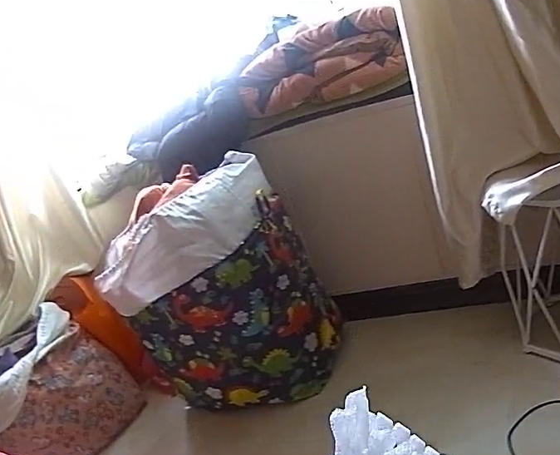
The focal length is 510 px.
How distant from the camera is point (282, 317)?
122.6cm

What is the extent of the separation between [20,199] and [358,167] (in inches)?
47.20

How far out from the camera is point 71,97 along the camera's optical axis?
1985mm

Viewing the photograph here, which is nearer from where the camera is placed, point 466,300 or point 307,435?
point 307,435

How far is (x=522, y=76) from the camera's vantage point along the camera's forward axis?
98.3 centimetres

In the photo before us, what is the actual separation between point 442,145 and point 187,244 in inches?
23.99

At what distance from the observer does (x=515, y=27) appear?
0.884 meters

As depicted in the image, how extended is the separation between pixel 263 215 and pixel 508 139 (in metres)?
0.604

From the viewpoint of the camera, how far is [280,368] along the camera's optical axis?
1230 mm

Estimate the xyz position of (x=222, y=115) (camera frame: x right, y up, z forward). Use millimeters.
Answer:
(-172, 327, 1447)

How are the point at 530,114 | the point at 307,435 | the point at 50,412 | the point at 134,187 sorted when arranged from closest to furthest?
the point at 530,114
the point at 307,435
the point at 50,412
the point at 134,187

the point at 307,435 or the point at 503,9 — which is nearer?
the point at 503,9

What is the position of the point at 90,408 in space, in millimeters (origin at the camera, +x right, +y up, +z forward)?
(-592, -506, 1399)

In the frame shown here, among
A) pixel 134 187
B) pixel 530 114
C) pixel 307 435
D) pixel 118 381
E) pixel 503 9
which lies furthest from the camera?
pixel 134 187

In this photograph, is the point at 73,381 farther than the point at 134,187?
No

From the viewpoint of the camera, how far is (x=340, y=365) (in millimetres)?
1350

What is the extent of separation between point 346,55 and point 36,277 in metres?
1.241

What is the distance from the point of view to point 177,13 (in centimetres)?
219.8

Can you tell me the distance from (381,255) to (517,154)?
516 millimetres

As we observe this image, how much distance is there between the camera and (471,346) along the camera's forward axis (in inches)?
47.36

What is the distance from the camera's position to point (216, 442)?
123.6cm

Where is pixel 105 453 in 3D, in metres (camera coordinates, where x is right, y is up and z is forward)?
(-0.560, -0.643, 1.377)

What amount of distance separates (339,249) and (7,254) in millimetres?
1179
